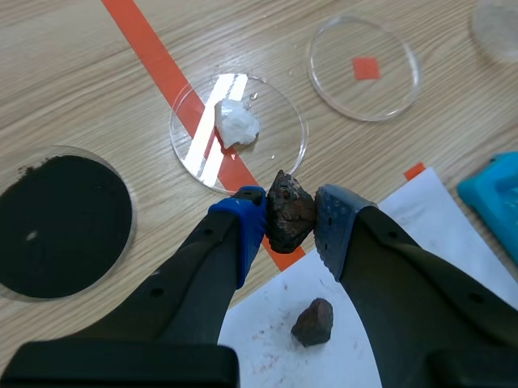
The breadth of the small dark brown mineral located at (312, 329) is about 27 millimeters.
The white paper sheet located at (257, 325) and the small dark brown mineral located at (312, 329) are 33 millimeters apart.
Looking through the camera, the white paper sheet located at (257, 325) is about 192 millimeters away.
